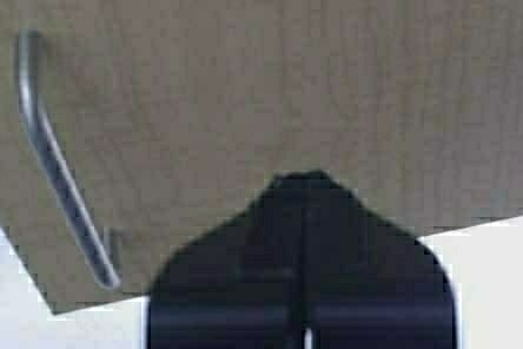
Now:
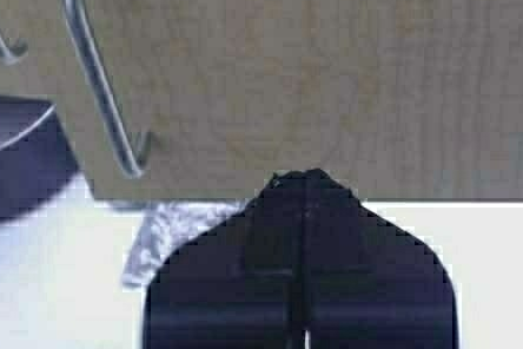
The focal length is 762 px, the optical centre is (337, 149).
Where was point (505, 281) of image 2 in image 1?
[471, 242]
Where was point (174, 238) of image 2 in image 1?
hidden
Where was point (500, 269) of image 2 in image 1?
[466, 231]
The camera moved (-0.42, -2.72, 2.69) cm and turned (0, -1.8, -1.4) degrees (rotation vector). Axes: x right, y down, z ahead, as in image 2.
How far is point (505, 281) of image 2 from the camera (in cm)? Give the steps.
Same point in image 1: (471, 242)
Lens distortion: small
Corrected for the turn = (471, 242) rotated by (0, 1.8, 1.4) degrees = (493, 246)
Shift in y = 246 - 281 = -35 px
Pixels from centre = 246 - 149 = 97 px
Depth = (focal length * move down - pixels from centre * move ahead) / shift = (762 * (-2.72) - 97 * 2.69) / (-35) = (-2072.64 - 260.93) / (-35) = -2333.57 / (-35) = 66.7 cm
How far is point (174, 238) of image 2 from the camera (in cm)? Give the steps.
Same point in image 1: hidden, so can't triangulate
Depth ~ 68.2 cm
